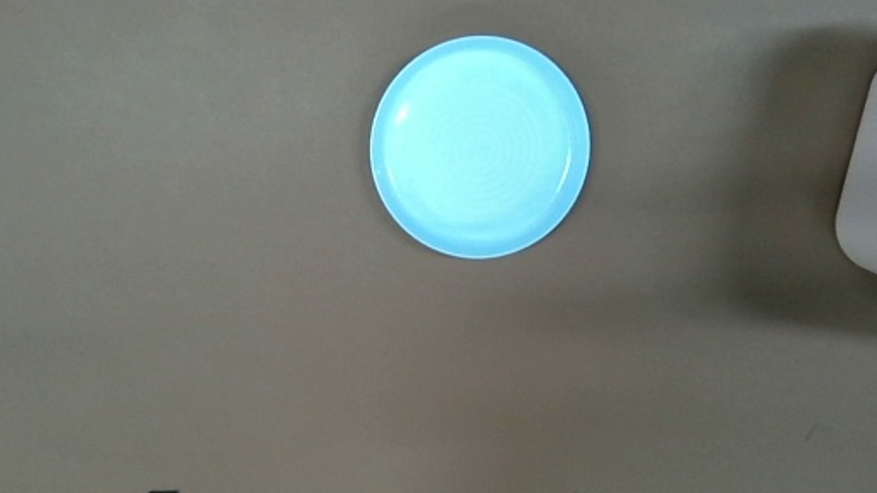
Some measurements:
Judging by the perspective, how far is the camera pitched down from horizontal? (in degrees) 80
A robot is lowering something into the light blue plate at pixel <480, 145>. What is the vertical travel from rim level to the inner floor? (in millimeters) 11
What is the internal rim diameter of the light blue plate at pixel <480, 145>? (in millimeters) 173
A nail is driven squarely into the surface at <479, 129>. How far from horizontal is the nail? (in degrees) 90
